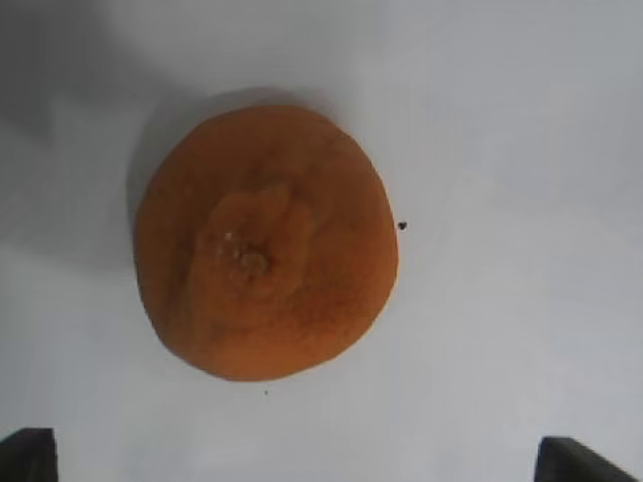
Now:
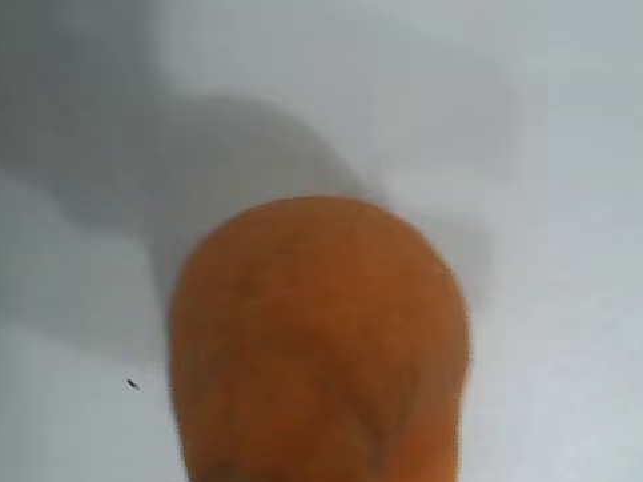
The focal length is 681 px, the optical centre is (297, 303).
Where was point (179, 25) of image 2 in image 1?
out of view
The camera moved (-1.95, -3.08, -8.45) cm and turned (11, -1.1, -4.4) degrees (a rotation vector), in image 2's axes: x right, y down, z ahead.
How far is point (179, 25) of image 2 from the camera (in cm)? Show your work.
In image 1: out of view, so can't triangulate
Estimated depth ≈ 24.2 cm
